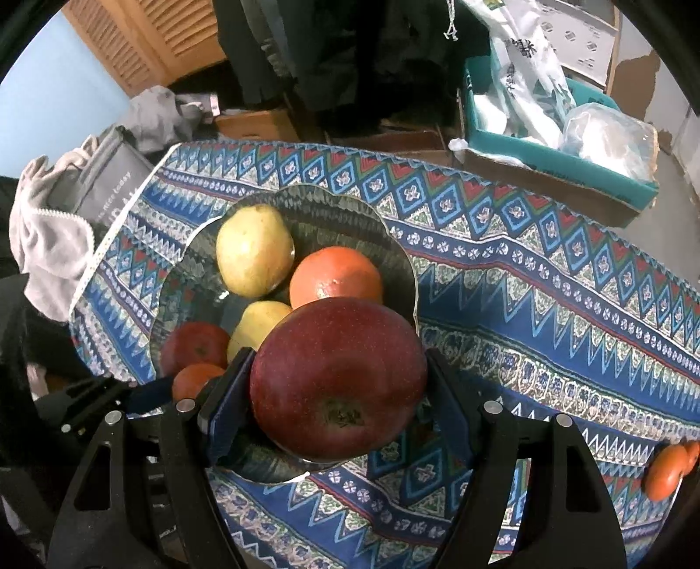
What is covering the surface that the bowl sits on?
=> It is covered with a blue patterned cloth.
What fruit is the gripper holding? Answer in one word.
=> Apple
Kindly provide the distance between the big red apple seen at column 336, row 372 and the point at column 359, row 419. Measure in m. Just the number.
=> 0.02
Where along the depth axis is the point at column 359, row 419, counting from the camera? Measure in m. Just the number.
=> 0.08
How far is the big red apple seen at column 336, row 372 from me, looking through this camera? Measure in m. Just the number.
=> 0.08
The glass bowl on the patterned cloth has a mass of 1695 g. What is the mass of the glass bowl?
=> 1695 g
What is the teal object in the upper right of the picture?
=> It is an open box with plastic bags in it.
